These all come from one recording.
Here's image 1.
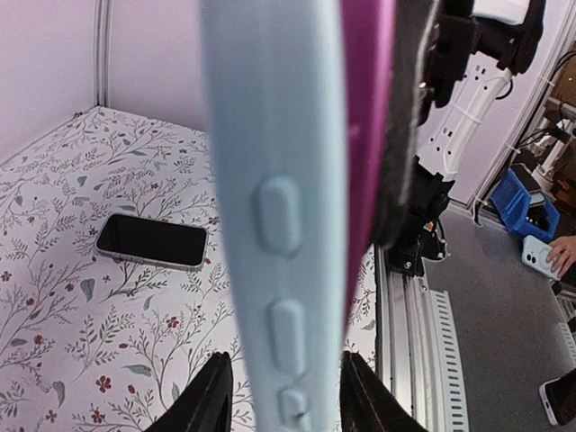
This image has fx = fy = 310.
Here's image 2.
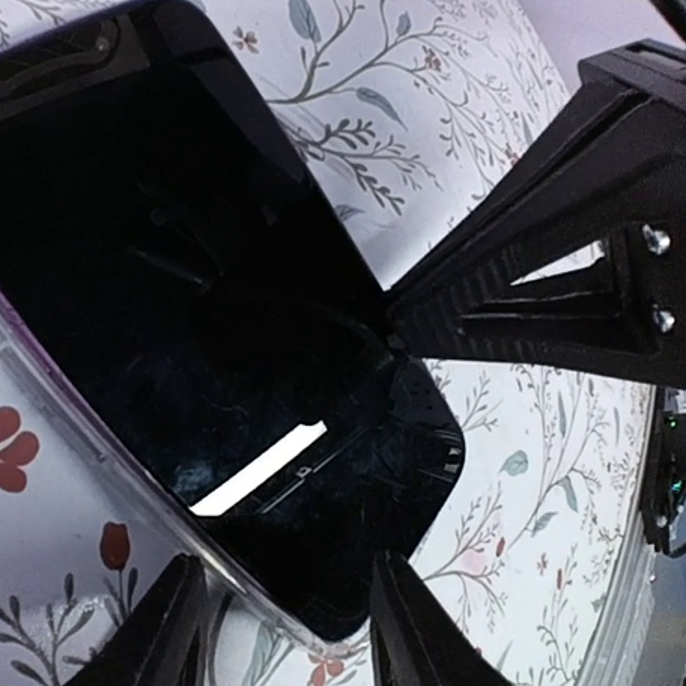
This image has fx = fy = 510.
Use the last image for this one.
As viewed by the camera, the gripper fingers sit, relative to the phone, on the right.
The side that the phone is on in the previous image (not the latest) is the left.
